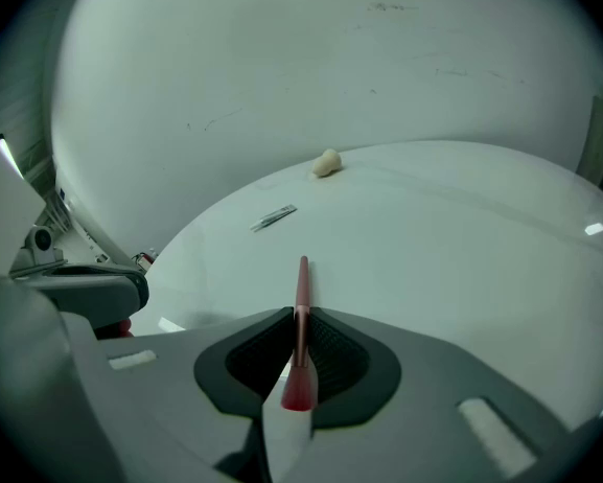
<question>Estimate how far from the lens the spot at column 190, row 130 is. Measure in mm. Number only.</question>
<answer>356</answer>
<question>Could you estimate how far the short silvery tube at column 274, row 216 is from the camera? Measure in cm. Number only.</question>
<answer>21.7</answer>
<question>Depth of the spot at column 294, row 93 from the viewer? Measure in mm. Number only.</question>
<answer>266</answer>
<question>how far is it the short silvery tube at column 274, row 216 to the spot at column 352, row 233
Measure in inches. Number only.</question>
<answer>4.4</answer>
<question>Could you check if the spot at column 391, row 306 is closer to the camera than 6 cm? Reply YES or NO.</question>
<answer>NO.</answer>
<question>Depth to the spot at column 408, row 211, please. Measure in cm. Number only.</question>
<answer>15.0</answer>
